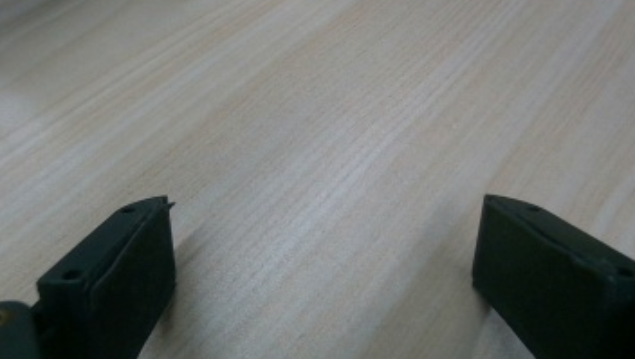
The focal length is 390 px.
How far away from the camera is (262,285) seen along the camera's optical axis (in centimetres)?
10.0

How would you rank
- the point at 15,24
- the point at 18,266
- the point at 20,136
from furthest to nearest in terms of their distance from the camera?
the point at 15,24, the point at 20,136, the point at 18,266

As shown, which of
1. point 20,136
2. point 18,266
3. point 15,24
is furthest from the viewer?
point 15,24

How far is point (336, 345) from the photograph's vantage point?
94mm

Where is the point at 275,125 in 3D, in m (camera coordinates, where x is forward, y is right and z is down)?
(0.127, -0.014, -0.018)

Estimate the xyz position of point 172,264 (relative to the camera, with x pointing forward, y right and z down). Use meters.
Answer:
(0.096, -0.037, 0.022)

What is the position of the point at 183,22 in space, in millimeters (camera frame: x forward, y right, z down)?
(151, -53, -61)

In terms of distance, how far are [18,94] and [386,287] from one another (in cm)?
13.5

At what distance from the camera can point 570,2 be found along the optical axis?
170 mm

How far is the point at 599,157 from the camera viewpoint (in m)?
0.129

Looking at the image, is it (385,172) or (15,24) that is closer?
(385,172)

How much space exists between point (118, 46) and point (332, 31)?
0.081 m

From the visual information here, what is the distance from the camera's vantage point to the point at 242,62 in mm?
141

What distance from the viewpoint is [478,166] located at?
12.4 centimetres

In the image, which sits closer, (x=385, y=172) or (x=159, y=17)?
(x=385, y=172)

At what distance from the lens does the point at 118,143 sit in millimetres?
120

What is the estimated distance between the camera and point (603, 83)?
146mm

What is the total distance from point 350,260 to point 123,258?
0.200 feet

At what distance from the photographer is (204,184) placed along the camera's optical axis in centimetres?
11.4

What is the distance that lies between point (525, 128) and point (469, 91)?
22 mm

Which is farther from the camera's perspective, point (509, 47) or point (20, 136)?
point (509, 47)

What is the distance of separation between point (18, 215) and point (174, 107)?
0.183 feet

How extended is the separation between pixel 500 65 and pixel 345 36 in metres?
0.058
